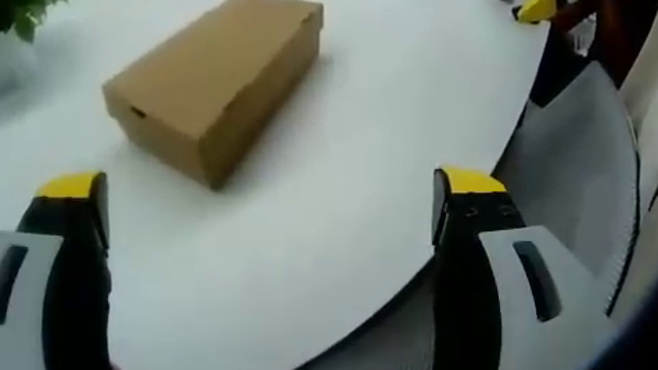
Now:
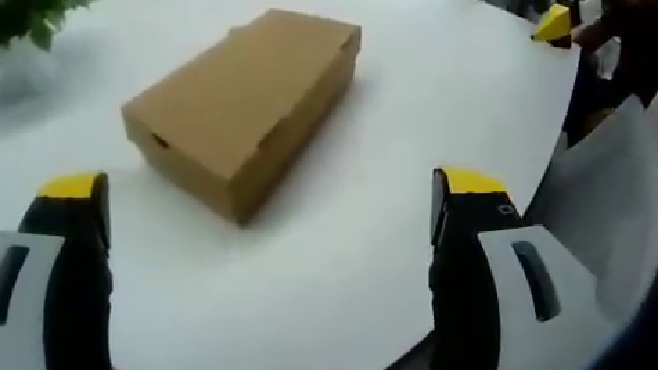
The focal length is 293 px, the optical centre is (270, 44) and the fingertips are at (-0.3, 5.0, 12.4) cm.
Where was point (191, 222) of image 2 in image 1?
[170, 189]
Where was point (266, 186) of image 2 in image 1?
[237, 151]
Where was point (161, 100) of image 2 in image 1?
[138, 76]
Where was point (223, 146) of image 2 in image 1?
[192, 113]
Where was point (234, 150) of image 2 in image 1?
[203, 115]
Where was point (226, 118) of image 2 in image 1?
[196, 88]
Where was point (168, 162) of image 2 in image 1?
[146, 134]
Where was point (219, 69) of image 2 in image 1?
[190, 47]
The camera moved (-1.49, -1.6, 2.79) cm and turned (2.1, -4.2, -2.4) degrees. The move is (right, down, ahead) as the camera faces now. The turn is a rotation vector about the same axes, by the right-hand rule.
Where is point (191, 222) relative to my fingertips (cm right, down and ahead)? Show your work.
Same point in image 1: (170, 189)
Lens distortion: too large to triangulate
Depth by eye ~ 25.0 cm
Right of the camera ~ -8.0 cm
Down from the camera ~ 18.1 cm
From the fingertips = (right, down, depth) - fingertips = (-8.0, 18.1, 25.0) - (-0.3, 5.0, 12.4) = (-7.7, 13.1, 12.6) cm
Between the fingers? no
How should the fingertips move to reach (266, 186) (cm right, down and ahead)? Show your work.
Same point in image 1: (237, 151)
Lens distortion: too large to triangulate
Depth by eye ~ 26.8 cm
Right of the camera ~ -0.4 cm
Down from the camera ~ 14.1 cm
From the fingertips = (right, down, depth) - fingertips = (-0.4, 14.1, 26.8) - (-0.3, 5.0, 12.4) = (-0.1, 9.1, 14.4) cm
Between the fingers? no
